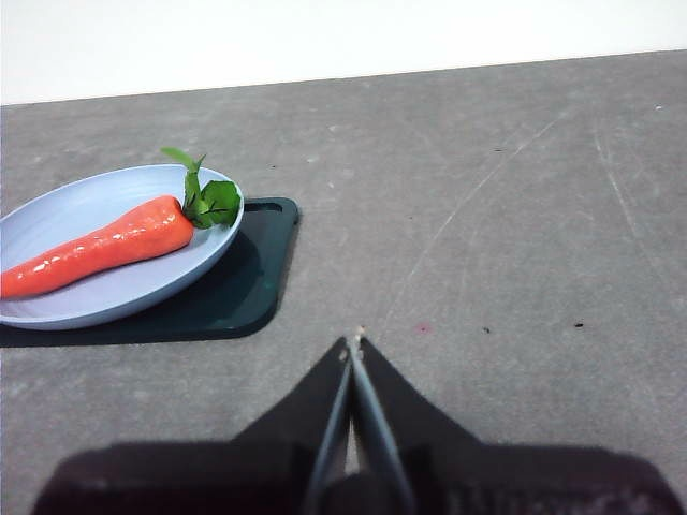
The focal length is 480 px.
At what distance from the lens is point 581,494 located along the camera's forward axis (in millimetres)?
53

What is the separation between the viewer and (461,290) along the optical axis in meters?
0.315

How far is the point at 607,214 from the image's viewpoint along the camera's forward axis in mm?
367

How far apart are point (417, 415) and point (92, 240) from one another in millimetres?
314

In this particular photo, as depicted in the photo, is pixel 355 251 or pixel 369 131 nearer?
pixel 355 251

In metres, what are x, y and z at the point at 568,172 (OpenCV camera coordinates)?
(0.189, -0.073, 0.424)

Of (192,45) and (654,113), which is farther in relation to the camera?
(192,45)

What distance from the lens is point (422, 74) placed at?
69.6 cm

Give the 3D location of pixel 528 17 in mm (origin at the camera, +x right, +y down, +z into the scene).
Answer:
(241, -326, 665)

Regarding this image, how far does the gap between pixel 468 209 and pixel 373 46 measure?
0.406 metres

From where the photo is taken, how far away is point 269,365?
0.279 meters

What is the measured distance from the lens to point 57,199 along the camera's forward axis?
0.409m

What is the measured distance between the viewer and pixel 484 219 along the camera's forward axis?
378 mm

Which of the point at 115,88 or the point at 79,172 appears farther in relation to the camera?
the point at 115,88

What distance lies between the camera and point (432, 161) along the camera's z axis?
18.44 inches

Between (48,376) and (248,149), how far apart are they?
31.9cm

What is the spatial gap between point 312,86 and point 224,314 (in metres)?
0.485

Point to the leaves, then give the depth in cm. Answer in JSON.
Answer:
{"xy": [205, 194], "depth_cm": 35.8}
